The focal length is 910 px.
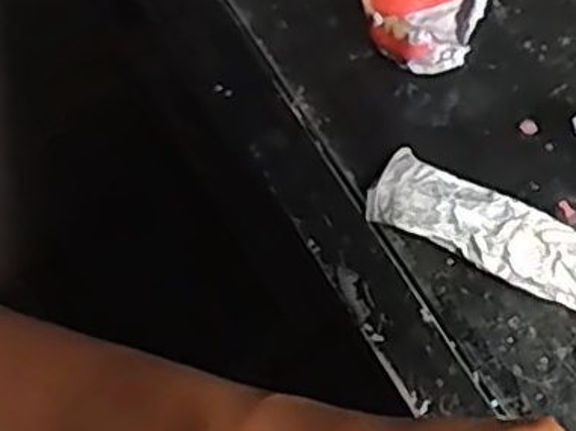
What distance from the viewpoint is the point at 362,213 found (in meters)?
0.450

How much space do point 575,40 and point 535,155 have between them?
8.4cm

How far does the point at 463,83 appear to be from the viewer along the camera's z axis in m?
0.492

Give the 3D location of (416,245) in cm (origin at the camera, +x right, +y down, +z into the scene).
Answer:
(6.2, 1.5, 43.8)

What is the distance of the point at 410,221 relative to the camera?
16.88 inches

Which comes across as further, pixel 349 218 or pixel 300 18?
pixel 300 18

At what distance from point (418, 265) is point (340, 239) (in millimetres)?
40

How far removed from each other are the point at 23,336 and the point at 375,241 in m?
0.164

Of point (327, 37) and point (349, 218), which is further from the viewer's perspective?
point (327, 37)

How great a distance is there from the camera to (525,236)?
0.412m

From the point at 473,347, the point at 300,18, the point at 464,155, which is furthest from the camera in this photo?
the point at 300,18

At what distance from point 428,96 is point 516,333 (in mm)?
142

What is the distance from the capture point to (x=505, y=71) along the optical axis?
492 mm

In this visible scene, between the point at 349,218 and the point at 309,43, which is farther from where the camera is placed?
the point at 309,43

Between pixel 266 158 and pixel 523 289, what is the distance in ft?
0.475

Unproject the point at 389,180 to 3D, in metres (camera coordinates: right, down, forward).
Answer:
(0.049, -0.017, 0.441)

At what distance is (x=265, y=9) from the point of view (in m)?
0.518

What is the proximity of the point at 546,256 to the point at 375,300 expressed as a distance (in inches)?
3.23

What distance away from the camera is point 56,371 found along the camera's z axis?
1.214 ft

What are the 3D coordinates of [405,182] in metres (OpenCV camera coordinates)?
(0.057, -0.016, 0.438)

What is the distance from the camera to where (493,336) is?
1.352 ft

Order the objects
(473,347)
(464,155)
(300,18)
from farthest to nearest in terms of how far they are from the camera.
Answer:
(300,18), (464,155), (473,347)

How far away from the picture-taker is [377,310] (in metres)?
0.423
